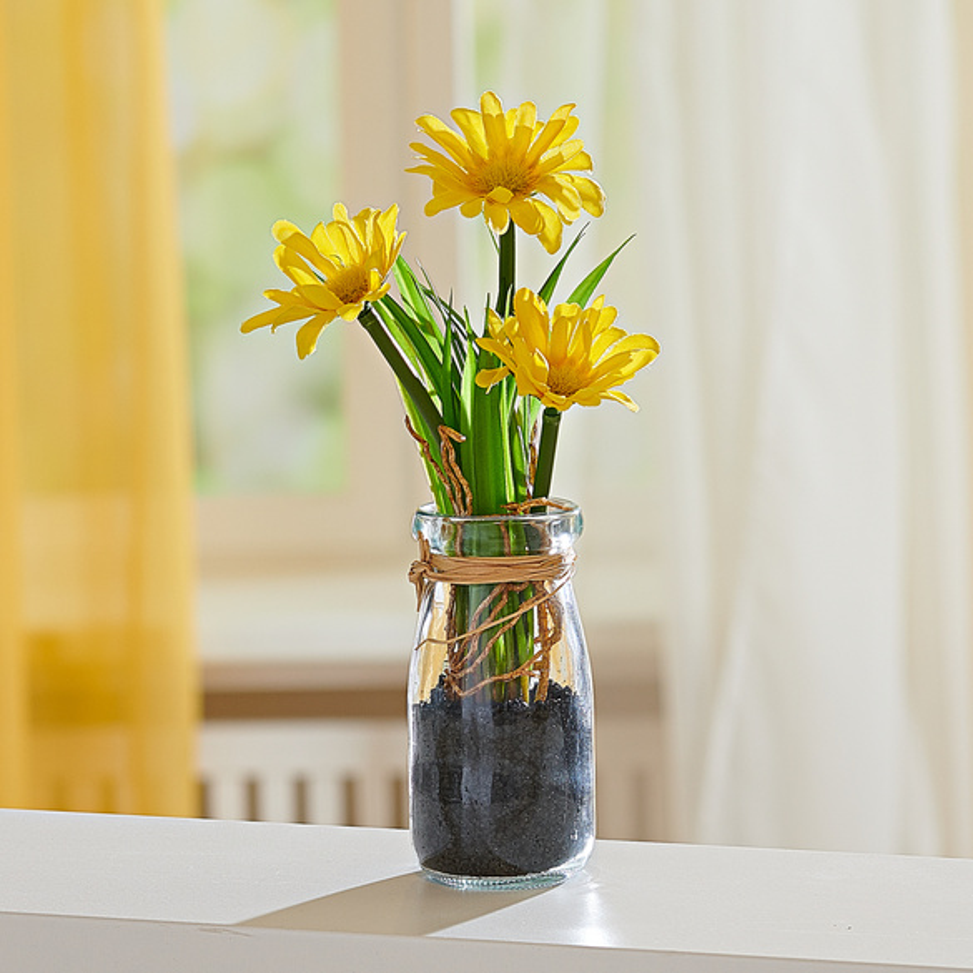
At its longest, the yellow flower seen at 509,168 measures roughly 6 centimetres.
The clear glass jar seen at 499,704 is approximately 5 centimetres in width.
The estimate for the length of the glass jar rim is 5 centimetres.
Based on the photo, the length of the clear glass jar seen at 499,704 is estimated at 11 centimetres.
